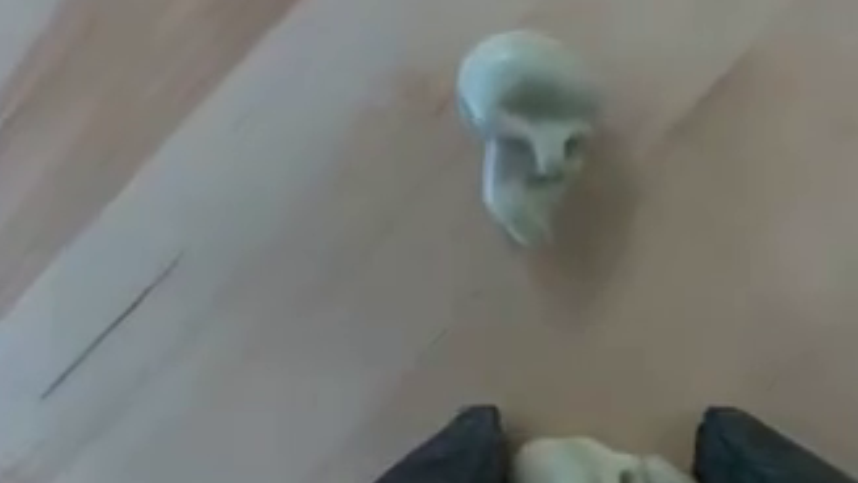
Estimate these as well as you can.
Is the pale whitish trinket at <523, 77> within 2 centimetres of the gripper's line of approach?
No
